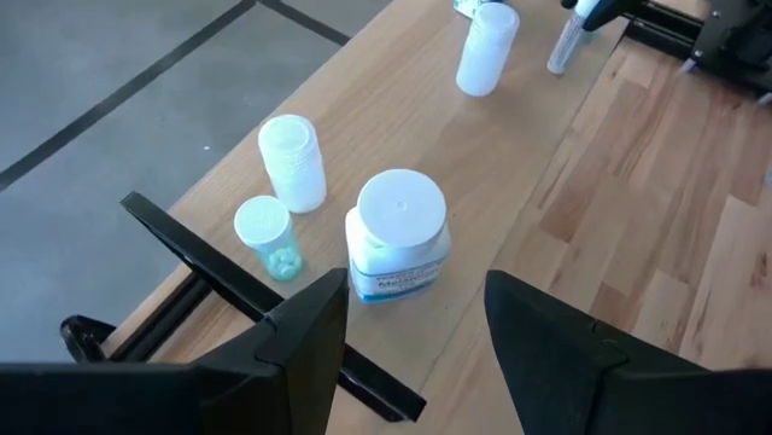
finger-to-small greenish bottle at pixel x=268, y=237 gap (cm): 10.3
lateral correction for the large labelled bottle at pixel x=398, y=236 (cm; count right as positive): -0.6
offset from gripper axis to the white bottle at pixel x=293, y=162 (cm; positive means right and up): (-6.3, +1.2)
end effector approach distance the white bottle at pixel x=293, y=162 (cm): 11.6
